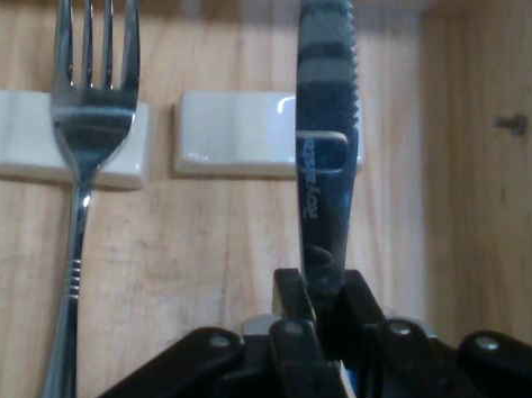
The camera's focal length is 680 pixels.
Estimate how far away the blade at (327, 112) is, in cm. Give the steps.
Actual size ≈ 1.4 cm
Endpoints: (296, 112), (355, 112)
Size in the image = 355 − 296 = 59 px
Distance = focal length × actual size / size in the image = 680 × 1.4 / 59 = 16.1 cm
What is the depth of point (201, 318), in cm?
26.8
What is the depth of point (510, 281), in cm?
25.5
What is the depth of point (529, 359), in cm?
13.1
